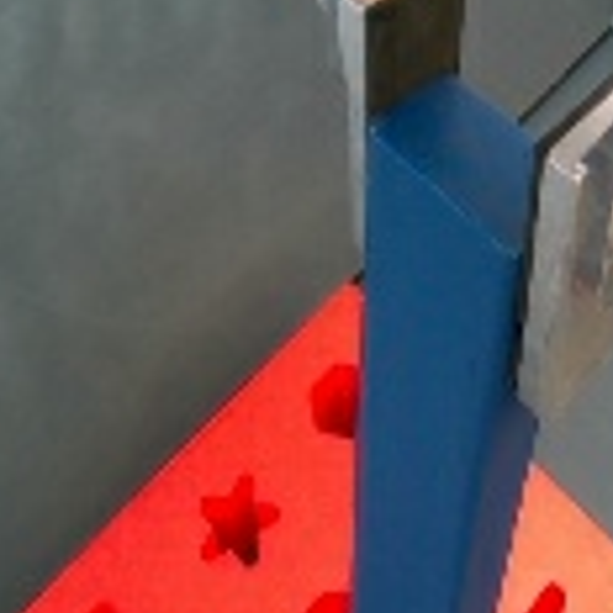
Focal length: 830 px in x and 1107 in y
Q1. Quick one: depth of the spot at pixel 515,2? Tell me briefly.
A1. 554 millimetres.

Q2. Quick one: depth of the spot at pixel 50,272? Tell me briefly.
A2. 426 millimetres.

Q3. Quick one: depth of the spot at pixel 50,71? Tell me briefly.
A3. 428 millimetres.

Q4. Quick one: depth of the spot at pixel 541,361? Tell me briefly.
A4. 125 millimetres.

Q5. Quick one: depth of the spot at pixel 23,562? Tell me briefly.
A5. 418 millimetres.

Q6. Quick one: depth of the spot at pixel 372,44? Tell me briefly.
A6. 136 millimetres.

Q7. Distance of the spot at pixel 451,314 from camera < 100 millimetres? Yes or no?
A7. No

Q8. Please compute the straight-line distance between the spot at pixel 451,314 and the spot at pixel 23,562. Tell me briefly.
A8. It comes to 337 millimetres.

